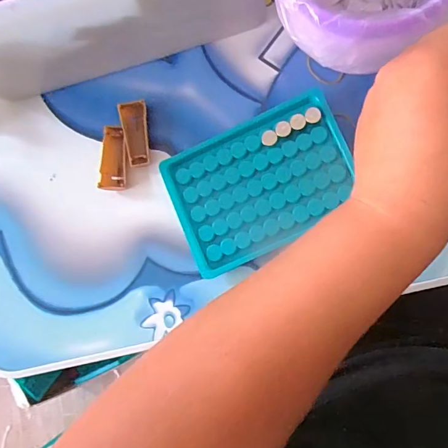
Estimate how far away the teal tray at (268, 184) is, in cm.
29.6
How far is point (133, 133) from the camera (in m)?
0.311
